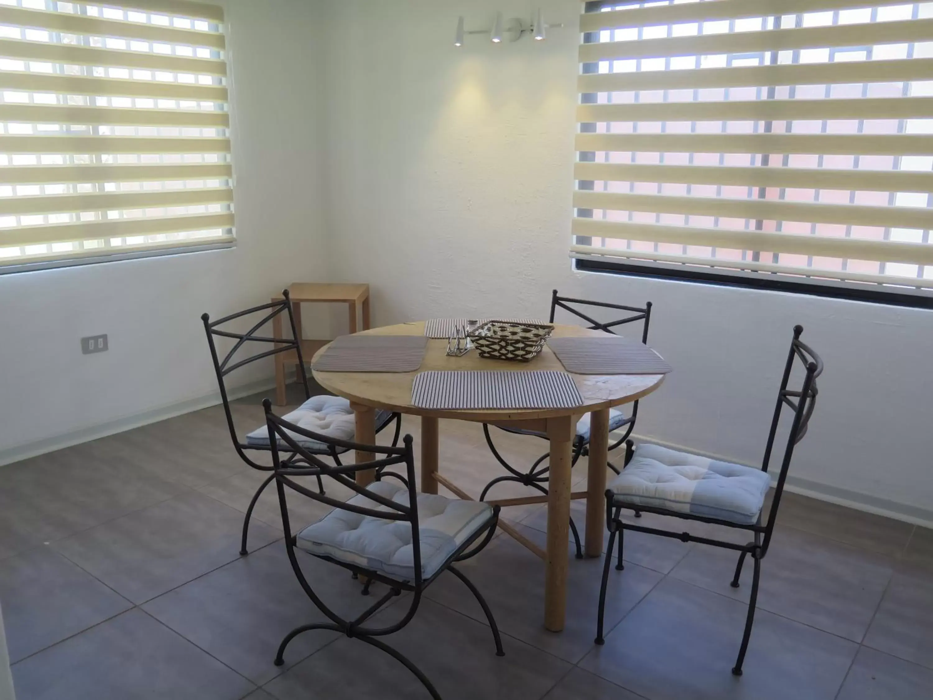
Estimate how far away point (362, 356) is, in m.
2.60
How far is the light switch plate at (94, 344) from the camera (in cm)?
376.4
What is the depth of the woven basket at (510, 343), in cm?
255.3
